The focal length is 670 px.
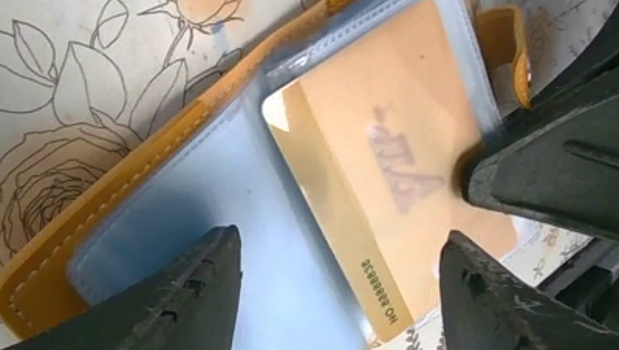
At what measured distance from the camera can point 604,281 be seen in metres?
0.364

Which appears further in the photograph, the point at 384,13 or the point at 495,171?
the point at 495,171

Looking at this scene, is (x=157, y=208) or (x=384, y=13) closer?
(x=157, y=208)

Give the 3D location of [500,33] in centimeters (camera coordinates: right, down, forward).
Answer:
(6.2, -4.6, 21.1)

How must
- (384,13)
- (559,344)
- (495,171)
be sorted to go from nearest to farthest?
(559,344), (384,13), (495,171)

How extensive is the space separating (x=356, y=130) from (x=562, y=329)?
8.7 cm

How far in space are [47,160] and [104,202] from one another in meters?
0.013

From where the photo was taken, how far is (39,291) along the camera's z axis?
0.129m

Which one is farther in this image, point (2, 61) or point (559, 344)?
point (2, 61)

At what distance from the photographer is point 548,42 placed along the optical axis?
26.0cm

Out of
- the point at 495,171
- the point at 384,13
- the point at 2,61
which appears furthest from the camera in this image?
the point at 495,171

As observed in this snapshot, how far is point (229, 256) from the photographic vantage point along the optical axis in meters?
0.132

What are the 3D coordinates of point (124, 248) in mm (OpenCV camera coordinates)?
(-36, 15, 134)

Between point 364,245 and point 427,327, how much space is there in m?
0.082

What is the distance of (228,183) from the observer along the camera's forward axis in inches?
5.87

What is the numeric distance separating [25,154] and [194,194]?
34mm

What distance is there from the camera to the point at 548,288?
1.068 feet

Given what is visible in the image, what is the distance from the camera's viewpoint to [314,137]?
0.161m

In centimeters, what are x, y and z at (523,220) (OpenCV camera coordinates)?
(6.8, 1.5, 20.9)

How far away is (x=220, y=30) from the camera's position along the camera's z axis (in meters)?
0.151

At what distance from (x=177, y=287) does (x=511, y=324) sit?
0.166 ft

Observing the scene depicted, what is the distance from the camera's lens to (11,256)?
130mm

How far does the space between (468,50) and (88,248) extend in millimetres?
110
